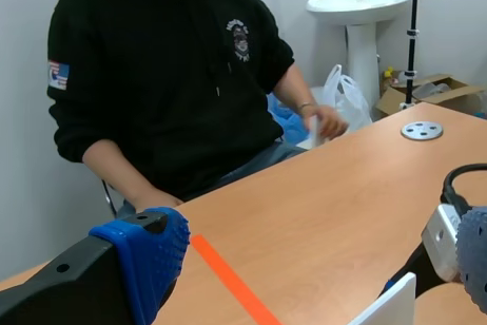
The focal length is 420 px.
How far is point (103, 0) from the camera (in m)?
0.742
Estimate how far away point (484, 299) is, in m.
0.115
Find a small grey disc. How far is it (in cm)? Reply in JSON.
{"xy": [419, 131], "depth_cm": 79.1}
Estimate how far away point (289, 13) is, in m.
2.354
